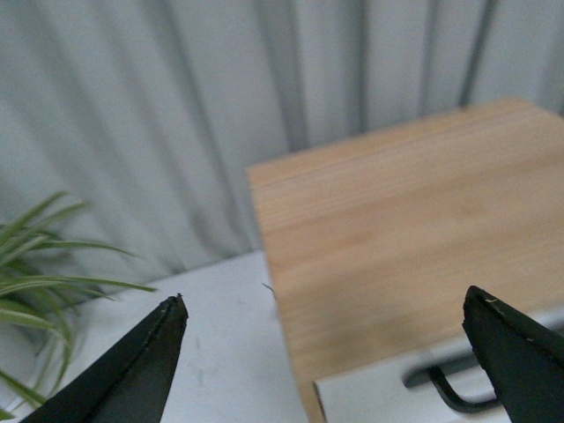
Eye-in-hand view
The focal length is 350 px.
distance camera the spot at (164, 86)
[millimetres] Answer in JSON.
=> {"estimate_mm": 399}
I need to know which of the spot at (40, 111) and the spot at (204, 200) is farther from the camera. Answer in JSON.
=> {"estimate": "spot at (204, 200)"}
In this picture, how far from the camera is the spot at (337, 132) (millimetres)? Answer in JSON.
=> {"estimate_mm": 474}
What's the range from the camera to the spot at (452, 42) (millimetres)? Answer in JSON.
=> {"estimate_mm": 419}
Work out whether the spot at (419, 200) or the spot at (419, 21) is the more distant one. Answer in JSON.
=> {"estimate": "spot at (419, 21)"}
